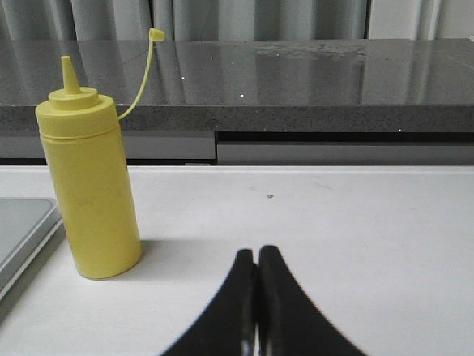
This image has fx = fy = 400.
[INFO] can see the bottle: yes
